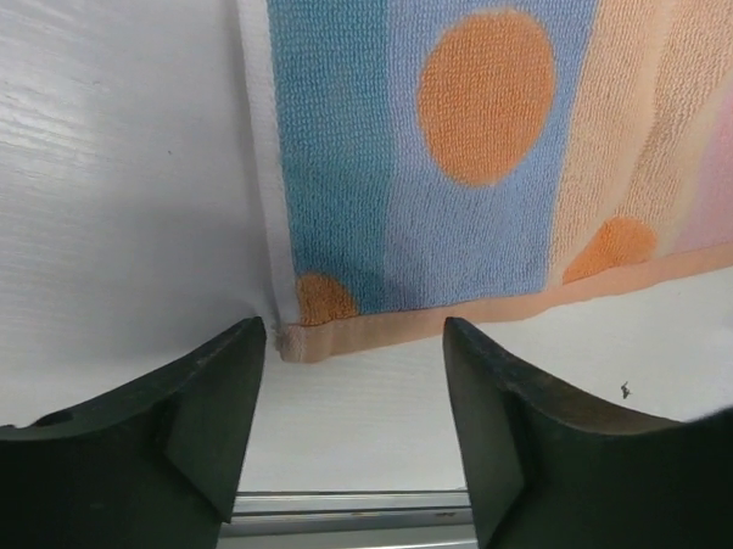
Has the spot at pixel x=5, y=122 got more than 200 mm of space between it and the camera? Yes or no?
No.

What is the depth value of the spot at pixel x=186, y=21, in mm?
Looking through the camera, the spot at pixel x=186, y=21 is about 104 mm away.

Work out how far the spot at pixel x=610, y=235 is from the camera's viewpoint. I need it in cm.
The camera sees the spot at pixel x=610, y=235 at a depth of 17.4 cm.

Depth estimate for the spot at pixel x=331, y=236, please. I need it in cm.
In this image, the depth of the spot at pixel x=331, y=236 is roughly 14.1 cm.

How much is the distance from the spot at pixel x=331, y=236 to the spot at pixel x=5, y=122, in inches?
The direct distance between the spot at pixel x=331, y=236 and the spot at pixel x=5, y=122 works out to 3.2 in.

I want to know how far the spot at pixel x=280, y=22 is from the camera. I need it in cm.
The spot at pixel x=280, y=22 sits 10.9 cm from the camera.

